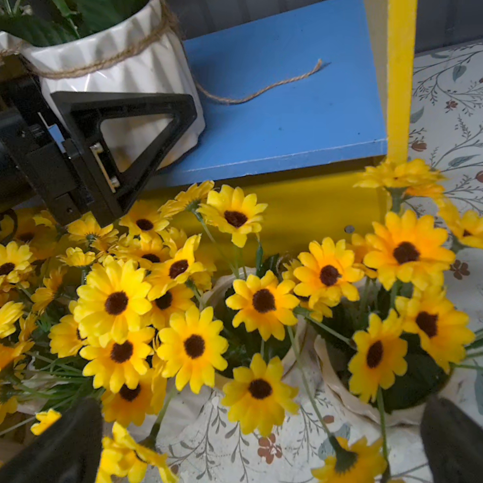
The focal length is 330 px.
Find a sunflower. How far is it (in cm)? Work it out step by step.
Pixel: (407, 254)
Opposite edges: (377, 274), (434, 226)
Size in pixels = √((434 − 377)² + (274 − 226)²) = 75 px
Physical size ≈ 3.2 cm
Depth = focal length × physical size ÷ size in pixels = 330 × 3.2 ÷ 75 = 14.1 cm
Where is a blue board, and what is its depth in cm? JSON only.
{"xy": [313, 121], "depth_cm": 22.6}
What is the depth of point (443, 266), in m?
0.140
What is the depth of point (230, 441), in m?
0.262
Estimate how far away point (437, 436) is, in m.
0.089
